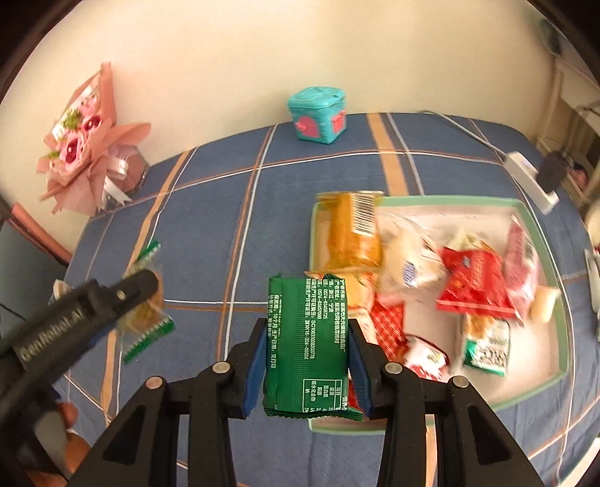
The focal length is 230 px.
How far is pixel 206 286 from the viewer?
270mm

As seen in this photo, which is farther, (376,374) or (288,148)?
(288,148)

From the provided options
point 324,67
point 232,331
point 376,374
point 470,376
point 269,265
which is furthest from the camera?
point 324,67

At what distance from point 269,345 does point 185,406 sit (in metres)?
0.049

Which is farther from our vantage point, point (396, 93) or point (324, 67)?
point (396, 93)

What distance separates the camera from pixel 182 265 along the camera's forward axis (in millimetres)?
295

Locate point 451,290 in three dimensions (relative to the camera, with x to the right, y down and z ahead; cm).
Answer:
(12.0, 2.2, 16.0)

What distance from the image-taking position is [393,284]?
0.173 m

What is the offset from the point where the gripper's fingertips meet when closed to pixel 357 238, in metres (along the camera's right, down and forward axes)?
(0.047, -0.059, 0.073)

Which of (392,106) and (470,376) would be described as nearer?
(470,376)

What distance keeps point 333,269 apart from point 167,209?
341 mm

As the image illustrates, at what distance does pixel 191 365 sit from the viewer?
0.224m

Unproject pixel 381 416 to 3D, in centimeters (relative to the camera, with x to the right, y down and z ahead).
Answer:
(2.5, 5.0, 6.0)

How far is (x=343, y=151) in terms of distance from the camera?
33.3 cm

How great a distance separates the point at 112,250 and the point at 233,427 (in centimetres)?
42.7

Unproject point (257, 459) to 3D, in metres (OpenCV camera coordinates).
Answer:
(-0.046, 0.193, 0.162)

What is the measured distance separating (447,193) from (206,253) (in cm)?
33.9

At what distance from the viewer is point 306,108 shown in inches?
11.74

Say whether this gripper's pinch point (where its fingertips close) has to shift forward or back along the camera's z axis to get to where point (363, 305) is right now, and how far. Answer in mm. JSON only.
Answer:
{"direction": "forward", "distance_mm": 41}

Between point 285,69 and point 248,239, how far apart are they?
340 mm

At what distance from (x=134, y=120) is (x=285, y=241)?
1.729 feet

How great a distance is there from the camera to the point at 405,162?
29.5 centimetres

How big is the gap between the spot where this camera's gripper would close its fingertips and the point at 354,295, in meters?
0.061

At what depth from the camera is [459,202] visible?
0.752 feet

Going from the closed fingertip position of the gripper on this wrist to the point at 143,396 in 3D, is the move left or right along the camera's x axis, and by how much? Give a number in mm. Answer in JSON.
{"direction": "left", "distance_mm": 54}

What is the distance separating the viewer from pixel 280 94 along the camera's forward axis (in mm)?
368

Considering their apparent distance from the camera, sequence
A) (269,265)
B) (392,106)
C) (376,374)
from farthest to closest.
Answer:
(392,106) → (269,265) → (376,374)
